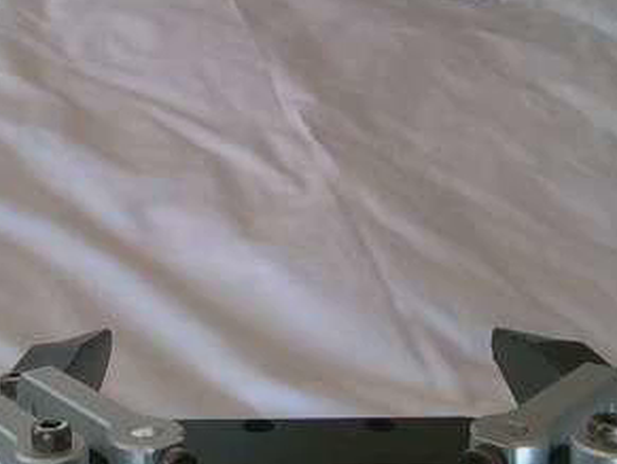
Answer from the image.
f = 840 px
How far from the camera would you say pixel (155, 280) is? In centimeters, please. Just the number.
43.8

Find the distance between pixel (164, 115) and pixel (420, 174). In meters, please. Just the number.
0.204

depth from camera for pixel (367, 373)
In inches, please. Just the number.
16.3

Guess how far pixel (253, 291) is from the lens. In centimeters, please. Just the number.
45.4

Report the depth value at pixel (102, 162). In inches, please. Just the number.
21.1

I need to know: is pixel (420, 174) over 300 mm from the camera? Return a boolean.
True

